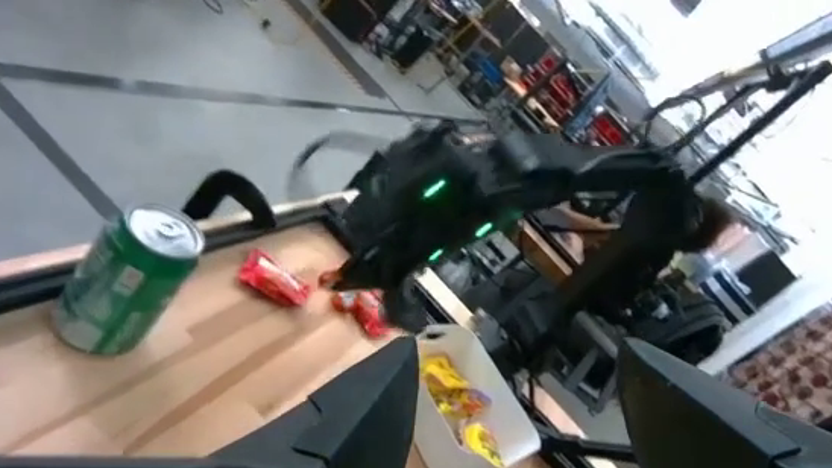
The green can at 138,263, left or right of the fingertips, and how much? 24.9 cm to the left
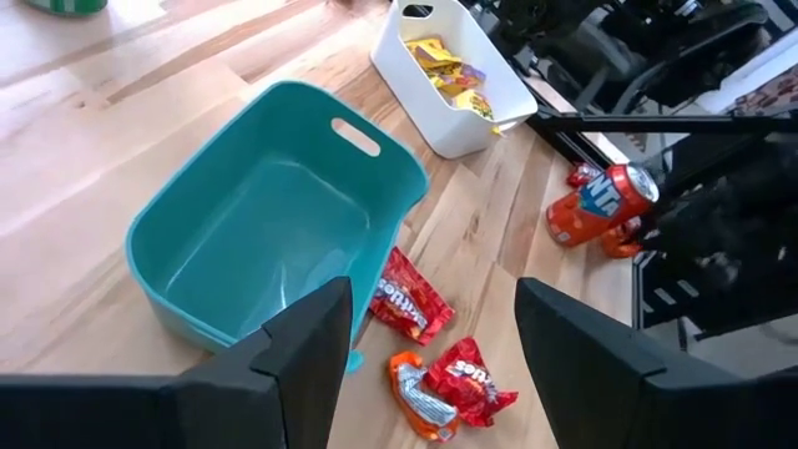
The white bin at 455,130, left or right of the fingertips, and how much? 5.0 cm to the right
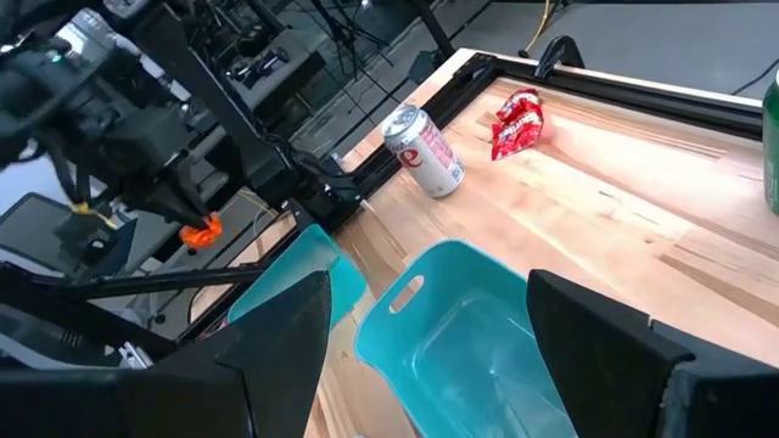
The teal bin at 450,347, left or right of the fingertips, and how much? 4.4 cm to the right
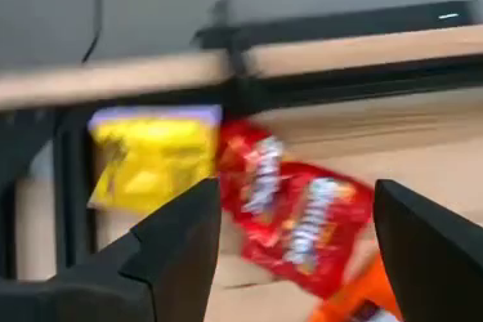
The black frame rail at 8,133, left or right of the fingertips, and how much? 17.4 cm to the left
